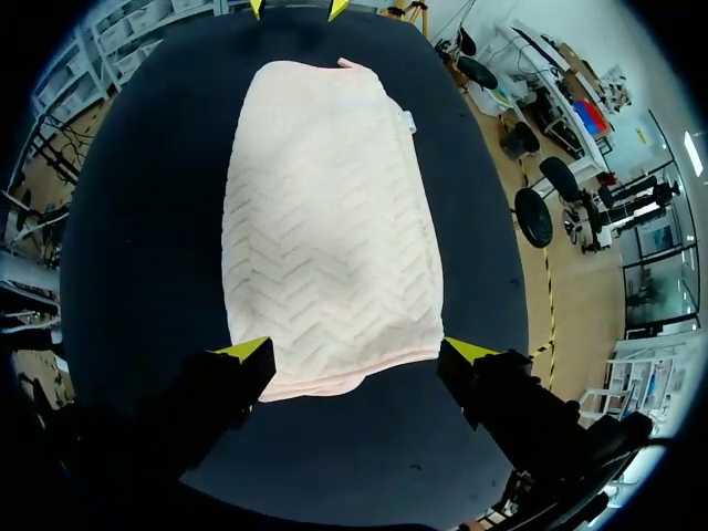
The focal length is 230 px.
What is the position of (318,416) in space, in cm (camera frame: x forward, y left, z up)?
(18.1, 3.9, -14.3)

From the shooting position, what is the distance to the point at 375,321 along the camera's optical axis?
0.616 ft

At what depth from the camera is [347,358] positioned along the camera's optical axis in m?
0.167

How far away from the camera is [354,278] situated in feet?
0.617

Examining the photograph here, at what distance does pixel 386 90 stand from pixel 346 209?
0.229 meters

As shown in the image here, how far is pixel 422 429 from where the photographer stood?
0.654 feet

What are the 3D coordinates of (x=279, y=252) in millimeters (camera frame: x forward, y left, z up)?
(171, 61, 8)

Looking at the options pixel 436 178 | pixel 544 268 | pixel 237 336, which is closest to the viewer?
pixel 237 336

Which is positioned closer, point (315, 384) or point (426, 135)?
point (315, 384)

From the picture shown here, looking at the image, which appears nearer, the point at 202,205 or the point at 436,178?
the point at 202,205

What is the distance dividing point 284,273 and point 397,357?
108mm

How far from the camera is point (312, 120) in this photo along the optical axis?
203 millimetres

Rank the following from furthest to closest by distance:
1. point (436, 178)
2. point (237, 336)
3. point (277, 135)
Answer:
point (436, 178) → point (277, 135) → point (237, 336)

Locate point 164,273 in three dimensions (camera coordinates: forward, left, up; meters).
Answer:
(0.174, 0.197, -0.011)

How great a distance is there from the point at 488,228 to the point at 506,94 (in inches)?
73.20

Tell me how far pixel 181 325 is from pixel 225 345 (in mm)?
50

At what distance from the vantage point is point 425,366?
8.40 inches

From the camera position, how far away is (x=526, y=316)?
259 millimetres

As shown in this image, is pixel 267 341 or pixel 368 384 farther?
pixel 368 384

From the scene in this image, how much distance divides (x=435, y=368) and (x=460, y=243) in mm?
141

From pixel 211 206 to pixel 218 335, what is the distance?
0.128 metres

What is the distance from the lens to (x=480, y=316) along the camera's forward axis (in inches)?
9.44

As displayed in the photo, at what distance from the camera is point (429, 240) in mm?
232
